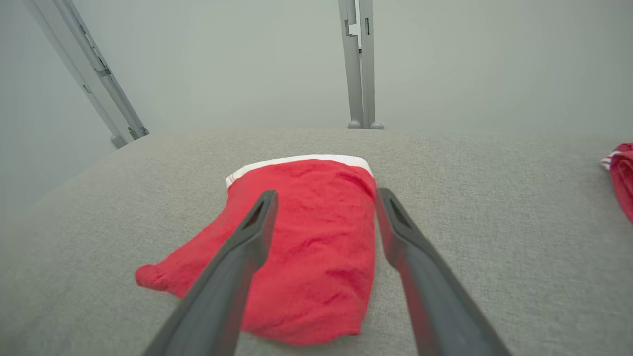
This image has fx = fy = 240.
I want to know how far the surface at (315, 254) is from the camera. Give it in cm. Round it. 18 cm
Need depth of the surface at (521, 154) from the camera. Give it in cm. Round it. 29 cm
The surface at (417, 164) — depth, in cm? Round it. 30 cm
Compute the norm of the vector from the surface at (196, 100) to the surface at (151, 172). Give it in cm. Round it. 63 cm
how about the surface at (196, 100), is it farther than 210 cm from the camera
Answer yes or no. No
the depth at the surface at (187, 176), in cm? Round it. 37 cm
